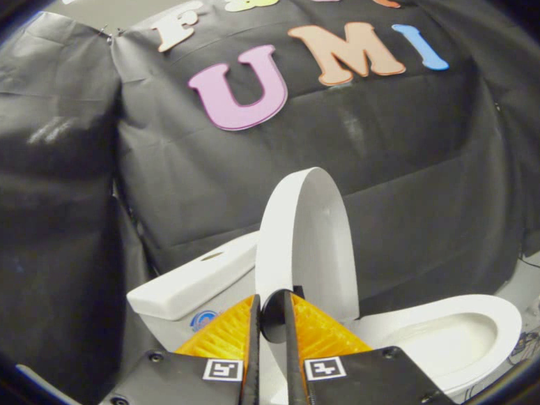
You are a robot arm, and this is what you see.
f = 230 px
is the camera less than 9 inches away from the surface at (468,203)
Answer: Nope
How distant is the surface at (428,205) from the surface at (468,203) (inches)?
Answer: 7.1 inches
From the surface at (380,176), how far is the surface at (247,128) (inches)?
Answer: 16.4 inches
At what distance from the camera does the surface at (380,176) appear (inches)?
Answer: 23.3 inches
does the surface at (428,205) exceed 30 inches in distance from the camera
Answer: Nope
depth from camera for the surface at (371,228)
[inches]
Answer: 24.0 inches
